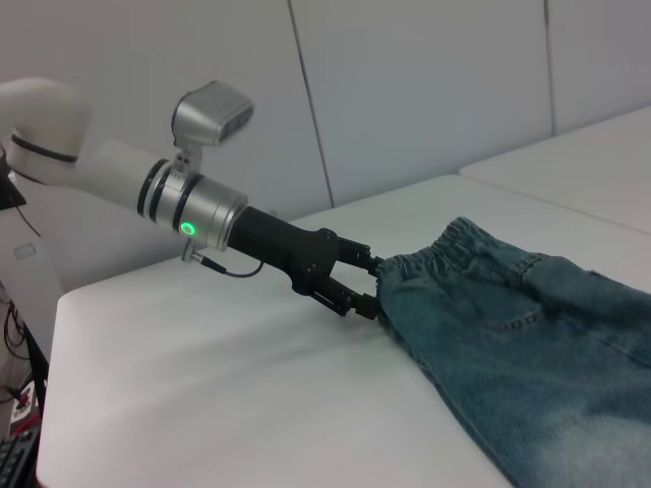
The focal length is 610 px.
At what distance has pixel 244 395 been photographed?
1.659ft

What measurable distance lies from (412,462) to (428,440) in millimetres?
22

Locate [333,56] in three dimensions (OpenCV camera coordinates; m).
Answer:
(0.002, -0.263, 0.855)

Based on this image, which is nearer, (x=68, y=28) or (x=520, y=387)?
(x=520, y=387)

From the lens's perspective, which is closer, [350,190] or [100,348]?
[100,348]

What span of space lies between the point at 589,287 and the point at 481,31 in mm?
546

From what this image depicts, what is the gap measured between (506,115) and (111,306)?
0.647m

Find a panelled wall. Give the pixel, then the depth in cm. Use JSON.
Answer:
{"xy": [427, 92], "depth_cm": 91.6}

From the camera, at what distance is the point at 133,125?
807 millimetres

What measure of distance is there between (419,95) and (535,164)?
200 mm

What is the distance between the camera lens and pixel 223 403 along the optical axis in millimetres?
503

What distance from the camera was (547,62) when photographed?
961mm

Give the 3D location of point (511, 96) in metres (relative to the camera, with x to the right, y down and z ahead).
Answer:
(0.278, -0.233, 0.962)

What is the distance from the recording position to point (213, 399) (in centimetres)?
51.2

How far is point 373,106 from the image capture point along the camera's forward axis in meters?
0.897

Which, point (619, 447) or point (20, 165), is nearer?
point (619, 447)

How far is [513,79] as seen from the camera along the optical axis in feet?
3.127

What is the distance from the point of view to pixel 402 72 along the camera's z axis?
89.3 cm
